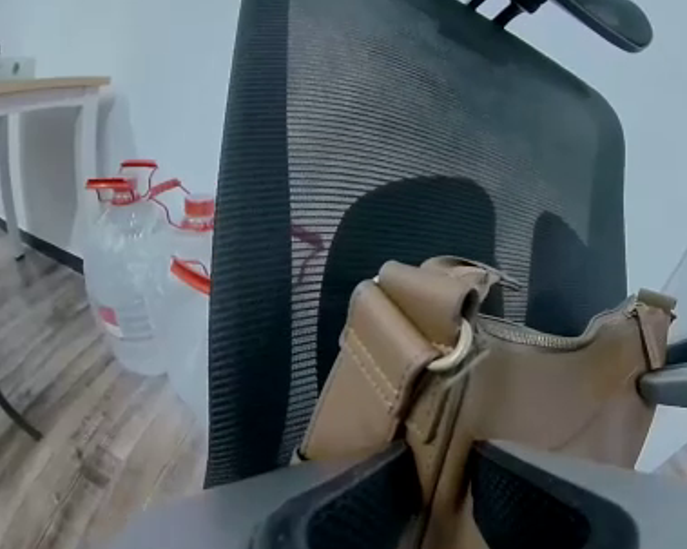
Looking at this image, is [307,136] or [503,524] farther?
[307,136]

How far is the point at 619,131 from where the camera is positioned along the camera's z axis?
0.878ft

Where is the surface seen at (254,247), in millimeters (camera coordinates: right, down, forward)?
(-46, -14, 148)

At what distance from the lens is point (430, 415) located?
9.0 centimetres

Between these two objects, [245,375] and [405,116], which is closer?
[245,375]

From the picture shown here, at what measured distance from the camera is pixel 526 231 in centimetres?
20.4

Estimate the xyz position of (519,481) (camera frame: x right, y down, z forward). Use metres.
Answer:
(0.052, 0.067, 0.060)

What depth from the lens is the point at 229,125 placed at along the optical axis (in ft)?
0.502

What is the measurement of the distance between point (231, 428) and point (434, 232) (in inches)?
6.59

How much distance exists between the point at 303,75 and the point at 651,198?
0.778 metres

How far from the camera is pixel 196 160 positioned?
0.552m

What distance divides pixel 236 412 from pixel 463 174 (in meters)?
0.216

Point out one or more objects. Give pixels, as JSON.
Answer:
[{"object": "black mesh office chair", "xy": [396, 124]}]

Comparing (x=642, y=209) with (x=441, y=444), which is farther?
(x=642, y=209)

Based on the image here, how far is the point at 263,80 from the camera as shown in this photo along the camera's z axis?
168 millimetres

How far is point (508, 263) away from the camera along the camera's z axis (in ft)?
0.644

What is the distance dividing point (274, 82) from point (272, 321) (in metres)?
0.152

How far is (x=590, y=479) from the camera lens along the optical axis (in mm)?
43
